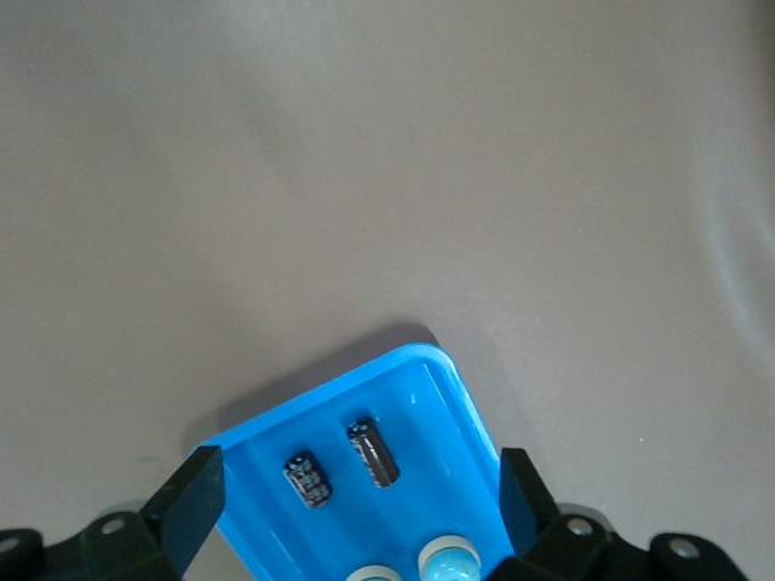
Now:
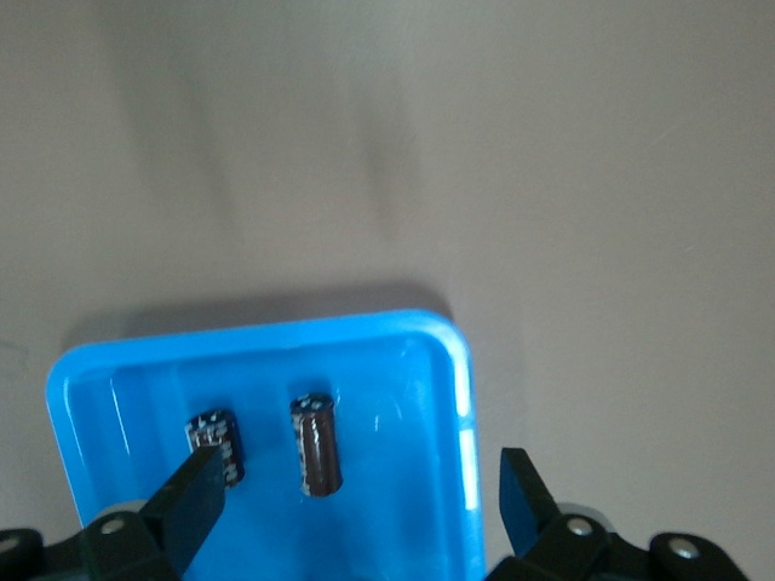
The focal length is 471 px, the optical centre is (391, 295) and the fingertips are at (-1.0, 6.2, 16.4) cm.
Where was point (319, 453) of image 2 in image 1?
[377, 457]
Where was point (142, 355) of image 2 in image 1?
[237, 437]
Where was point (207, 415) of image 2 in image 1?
[294, 459]
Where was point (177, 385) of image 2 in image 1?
[267, 447]
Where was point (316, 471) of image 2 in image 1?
[380, 470]
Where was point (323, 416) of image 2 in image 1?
[371, 432]
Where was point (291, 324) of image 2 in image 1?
[328, 383]
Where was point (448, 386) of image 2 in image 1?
[446, 384]
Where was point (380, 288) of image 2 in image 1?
[378, 334]
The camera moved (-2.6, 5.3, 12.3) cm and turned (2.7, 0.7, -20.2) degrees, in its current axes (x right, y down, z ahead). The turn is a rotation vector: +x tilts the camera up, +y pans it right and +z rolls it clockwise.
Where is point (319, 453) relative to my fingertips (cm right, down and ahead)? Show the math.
In image 1: (377, 457)
Lens distortion: small, but there's too little parallax to triangulate reliably
Estimated depth ≈ 30.0 cm
Right of the camera = (x − centre x) × depth ÷ focal length = (319 − 391) × 30.0 ÷ 471 = -4.6 cm
Down from the camera = (y − centre y) × depth ÷ focal length = (453 − 295) × 30.0 ÷ 471 = 10.1 cm
From the fingertips = (right, down, depth) − fingertips = (-4.6, 10.1, 30.0) − (-1.0, 6.2, 16.4) = (-3.6, 3.9, 13.6) cm
Between the fingers? no
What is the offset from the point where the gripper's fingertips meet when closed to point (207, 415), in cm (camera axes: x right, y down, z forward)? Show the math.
In image 1: (294, 459)
Lens distortion: small
Corrected for the turn = (294, 459) rotated by (-2.7, -0.7, 20.2) degrees = (231, 439)
Disparity in x = 231 − 207 = 24 px
Pixels from centre = 231 − 391 = -160 px
Depth = (focal length × move right − pixels from centre × move ahead) ÷ disparity = (471 × (-2.6) − (-160) × 12.3) ÷ 24 = (-1224.6 − (-1968)) ÷ 24 = 743.4 ÷ 24 = 31.0 cm
Right of the camera = (x − centre x) × depth ÷ focal length = (207 − 391) × 31.0 ÷ 471 = -12.1 cm
Down from the camera = (y − centre y) × depth ÷ focal length = (415 − 295) × 31.0 ÷ 471 = 7.9 cm
From the fingertips = (right, down, depth) − fingertips = (-12.1, 7.9, 31.0) − (-1.0, 6.2, 16.4) = (-11.1, 1.7, 14.6) cm
Between the fingers? no
